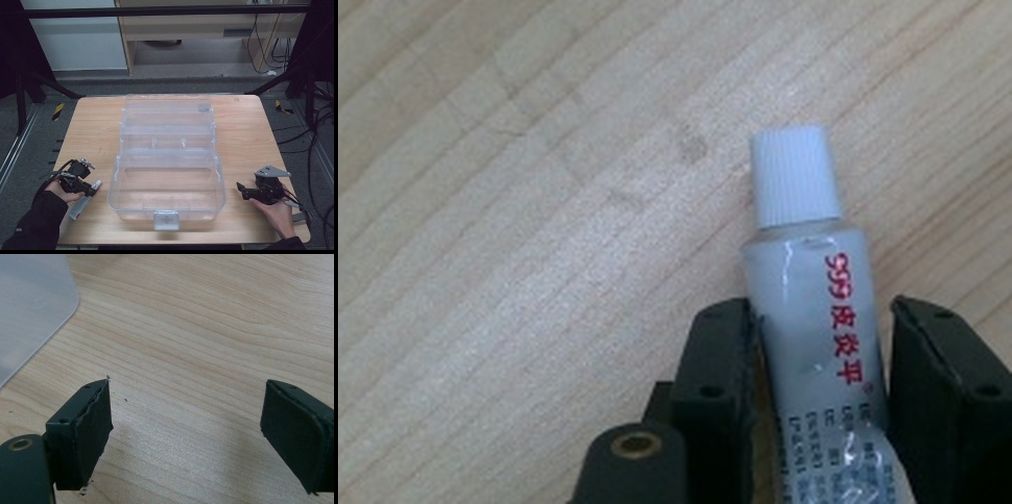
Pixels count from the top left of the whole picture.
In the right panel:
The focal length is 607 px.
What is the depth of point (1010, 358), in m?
0.122
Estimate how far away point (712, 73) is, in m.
0.117
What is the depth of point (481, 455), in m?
0.119
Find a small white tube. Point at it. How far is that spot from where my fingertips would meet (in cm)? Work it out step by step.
Where the fingertips would meet: pixel (810, 354), depth ≈ 11.4 cm
Small white tube: pixel (823, 385), depth ≈ 8.8 cm
Ahead = object depth − fingertip depth = 8.8 − 11.4 = -2.6 cm
Right of the fingertips ≈ 0.0 cm
Down from the fingertips ≈ 0.3 cm
Total distance = √(ahead² + right² + down²) = √((-2.6)² + 0.0² + 0.3²) = 2.6 cm
